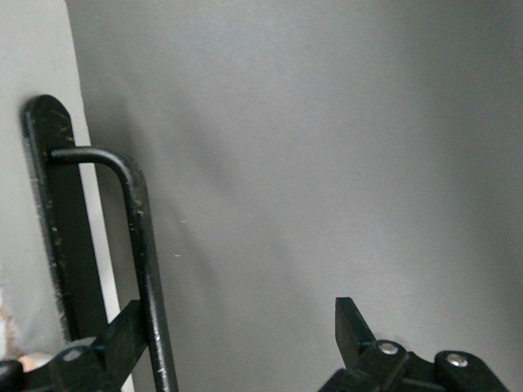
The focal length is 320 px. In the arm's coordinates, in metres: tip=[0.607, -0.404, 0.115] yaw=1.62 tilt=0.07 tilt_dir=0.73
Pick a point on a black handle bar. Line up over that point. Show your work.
Black handle bar: at (144, 269)
Spot straight below the gripper: (246, 248)
Error right in the image ≈ -0.044 m
Error up in the image ≈ 0.033 m (as if seen from straight overhead; perspective puts the point's pixel below the landing spot)
Image right, in the arm's axes = (cos(yaw), sin(yaw)) = (cos(1.62), sin(1.62)) = (-0.049, 0.999)
Image up, in the arm's axes = (-sin(yaw), cos(yaw)) = (-0.999, -0.049)
Move = error right × image right + error up × image up = -0.044 × (-0.049, 0.999) + 0.033 × (-0.999, -0.049) = (-0.031, -0.046) m
Target = tip + move = (0.607, -0.404) + (-0.031, -0.046) = (0.576, -0.450) m
Distance to move = √((-0.031)² + (-0.046)²) = 0.055 m
Already lined up (within 0.02 m)? 0.055 ≥ 0.02, so no
